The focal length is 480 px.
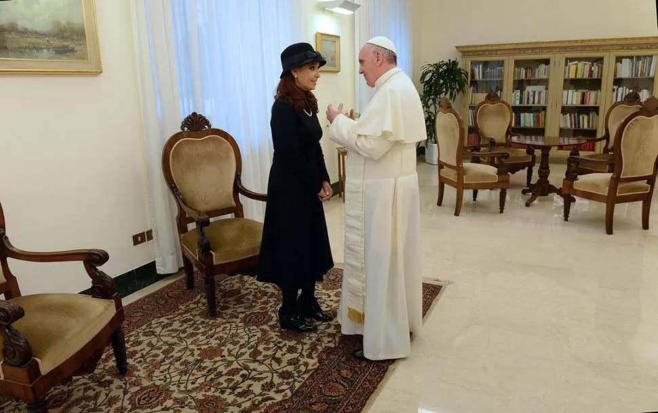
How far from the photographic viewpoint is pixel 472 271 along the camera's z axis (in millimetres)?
3684

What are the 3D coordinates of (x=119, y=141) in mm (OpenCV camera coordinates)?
(-1393, -431, 3223)

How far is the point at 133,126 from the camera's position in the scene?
3314mm

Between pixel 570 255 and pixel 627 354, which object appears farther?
pixel 570 255

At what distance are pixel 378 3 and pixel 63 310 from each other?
19.3 ft

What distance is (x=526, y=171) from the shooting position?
7.11 m

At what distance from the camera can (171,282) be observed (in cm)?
360

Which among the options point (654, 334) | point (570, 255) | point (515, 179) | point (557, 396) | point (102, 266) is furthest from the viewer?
point (515, 179)

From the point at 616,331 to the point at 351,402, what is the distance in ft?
5.41

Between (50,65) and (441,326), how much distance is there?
2.71 meters

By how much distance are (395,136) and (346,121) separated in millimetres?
261

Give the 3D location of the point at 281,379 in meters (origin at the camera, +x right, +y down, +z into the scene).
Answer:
(-0.23, 0.84, 2.37)

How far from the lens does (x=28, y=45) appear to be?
2637mm

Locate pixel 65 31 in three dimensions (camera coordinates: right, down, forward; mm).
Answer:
(-1528, -1013, 2807)

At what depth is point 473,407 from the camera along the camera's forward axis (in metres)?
2.14

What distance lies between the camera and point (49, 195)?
2828mm

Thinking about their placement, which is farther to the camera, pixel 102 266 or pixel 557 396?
pixel 102 266

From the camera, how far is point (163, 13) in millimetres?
3258

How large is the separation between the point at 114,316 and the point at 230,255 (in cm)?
86

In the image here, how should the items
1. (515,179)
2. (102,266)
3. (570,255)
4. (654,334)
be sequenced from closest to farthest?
(654,334) → (102,266) → (570,255) → (515,179)

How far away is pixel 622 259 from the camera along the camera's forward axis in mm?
3832

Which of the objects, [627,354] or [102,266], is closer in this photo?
[627,354]

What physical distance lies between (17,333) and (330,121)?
5.28ft
